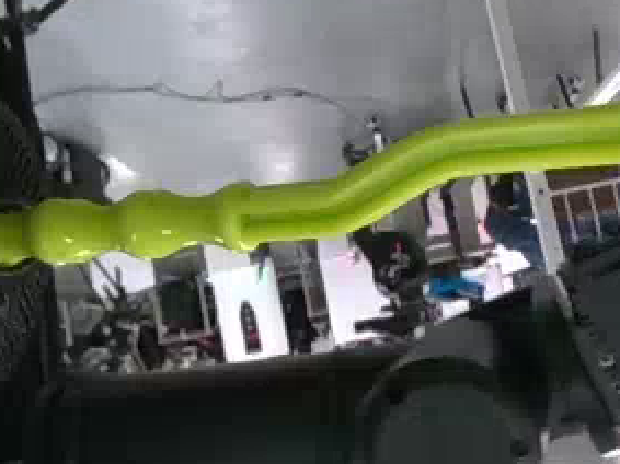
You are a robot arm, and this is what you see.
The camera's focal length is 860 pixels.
Say the depth of the basket handle at column 513, row 152.

18.4 cm

i need the depth for the point at column 518, row 425

31.9 cm

depth of the point at column 226, row 425

37.2 cm

What depth would a depth sensor at the camera report for the point at column 42, row 447?

40.0 cm

